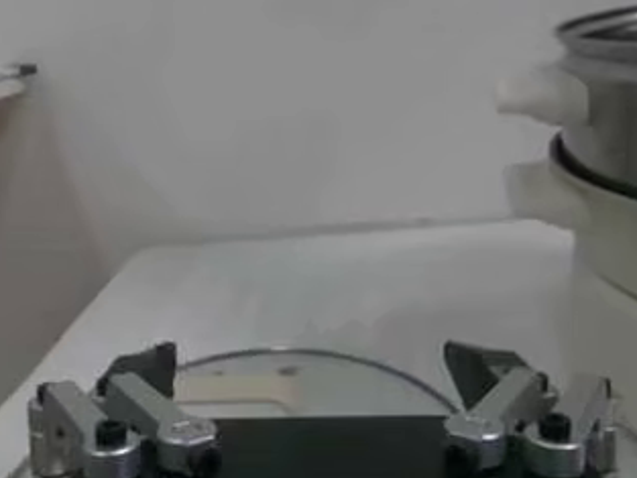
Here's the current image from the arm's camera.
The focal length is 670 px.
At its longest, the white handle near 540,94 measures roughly 47 mm.
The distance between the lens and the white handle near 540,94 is 349 mm.
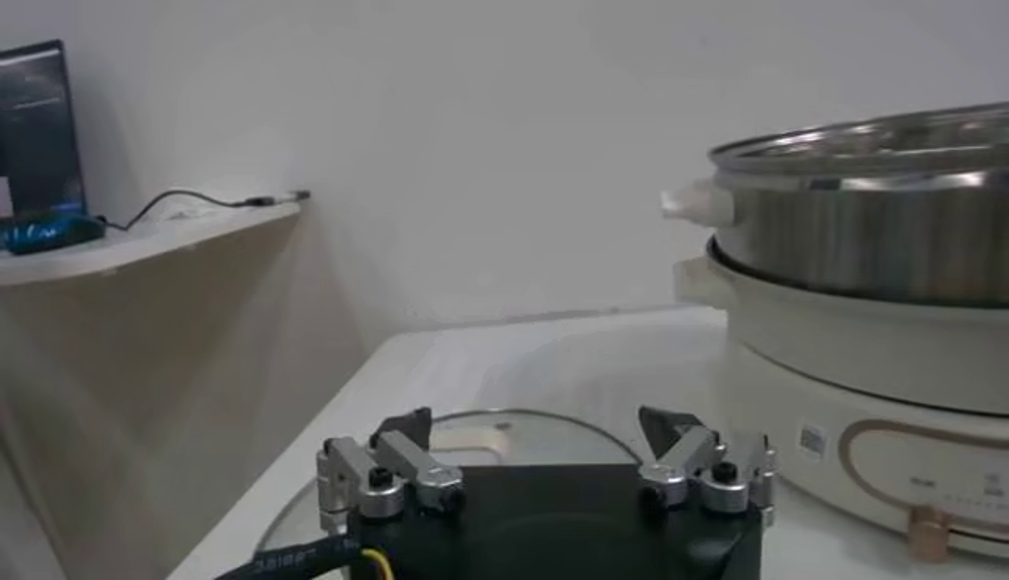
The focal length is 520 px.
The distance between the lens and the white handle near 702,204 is 338 mm.
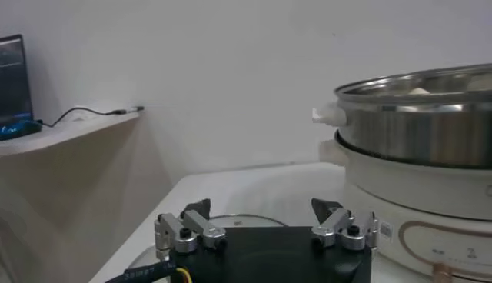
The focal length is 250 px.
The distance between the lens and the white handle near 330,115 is 344 mm.
